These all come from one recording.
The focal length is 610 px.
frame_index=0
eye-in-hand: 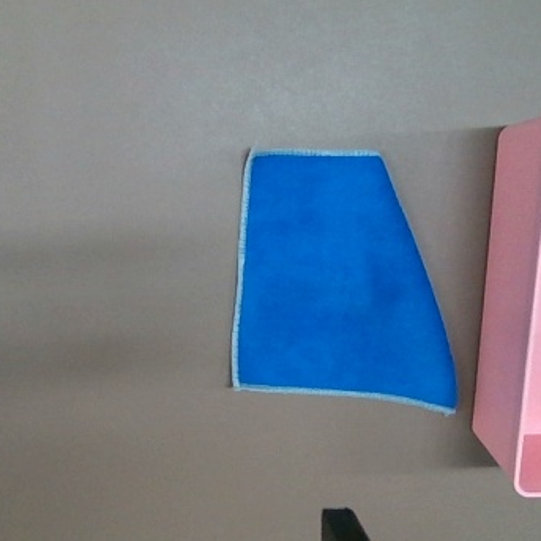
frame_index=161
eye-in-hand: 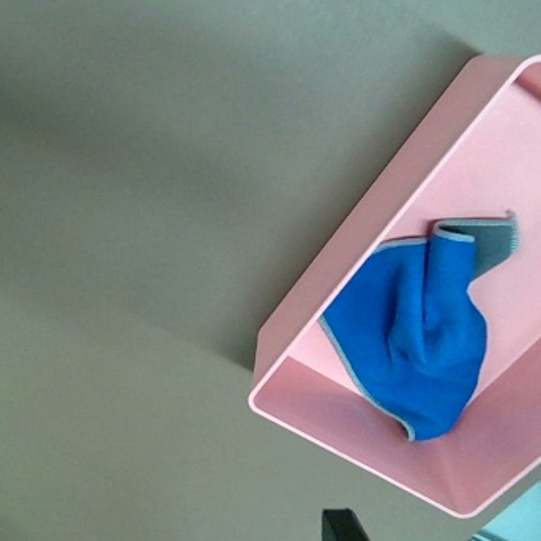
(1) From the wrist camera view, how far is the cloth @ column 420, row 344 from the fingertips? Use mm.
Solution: 421
